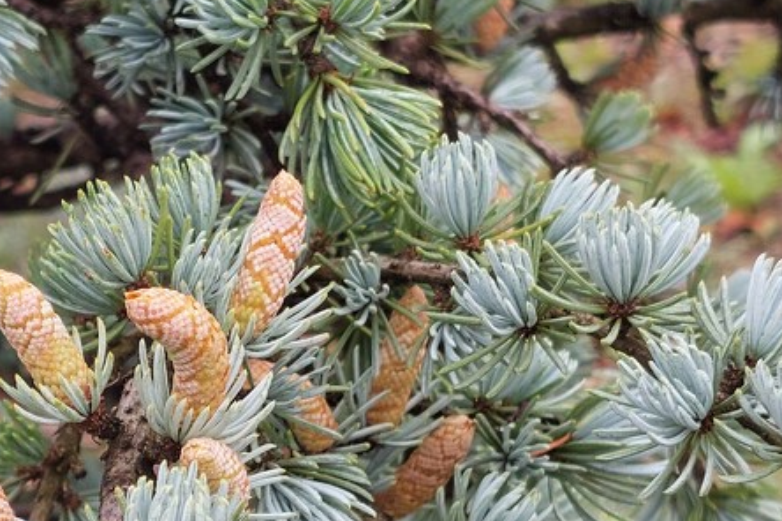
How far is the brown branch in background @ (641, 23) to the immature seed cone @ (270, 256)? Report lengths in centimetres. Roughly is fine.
Around 36 centimetres.
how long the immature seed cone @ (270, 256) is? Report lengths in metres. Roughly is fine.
I'd put the immature seed cone @ (270, 256) at 0.04 metres.
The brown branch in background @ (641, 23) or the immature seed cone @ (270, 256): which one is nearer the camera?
The immature seed cone is closer.
